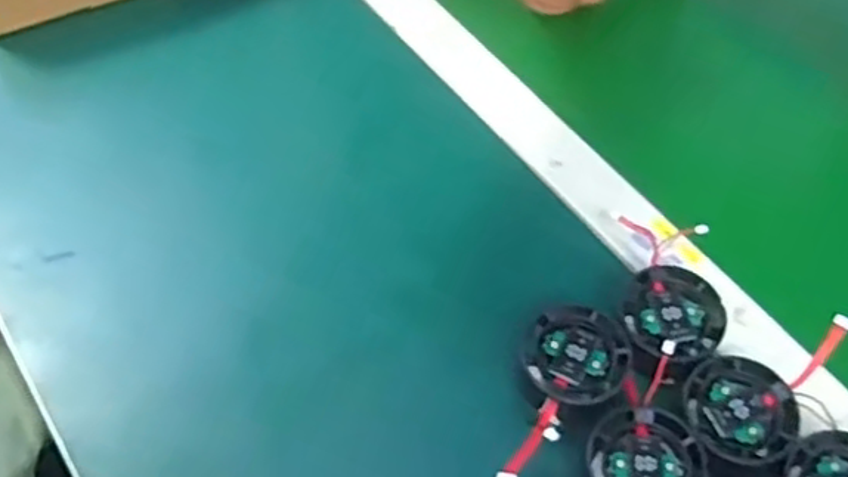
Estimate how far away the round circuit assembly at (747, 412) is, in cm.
42.4
